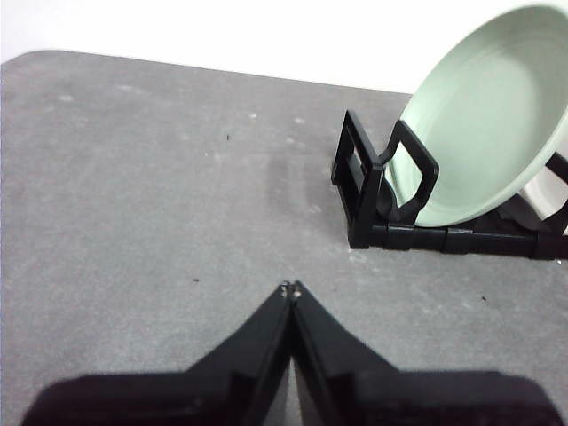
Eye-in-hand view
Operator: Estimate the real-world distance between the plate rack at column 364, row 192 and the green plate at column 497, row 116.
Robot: about 5.2 inches
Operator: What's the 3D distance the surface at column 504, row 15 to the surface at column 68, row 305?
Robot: about 16.0 inches
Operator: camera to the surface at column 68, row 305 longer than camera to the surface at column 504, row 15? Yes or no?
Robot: no
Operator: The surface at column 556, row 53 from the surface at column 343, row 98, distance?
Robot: about 15.1 inches
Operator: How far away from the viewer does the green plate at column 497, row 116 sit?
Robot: about 13.3 inches
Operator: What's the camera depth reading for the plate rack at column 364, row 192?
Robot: about 12.4 inches
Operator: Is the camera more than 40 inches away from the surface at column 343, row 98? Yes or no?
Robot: no
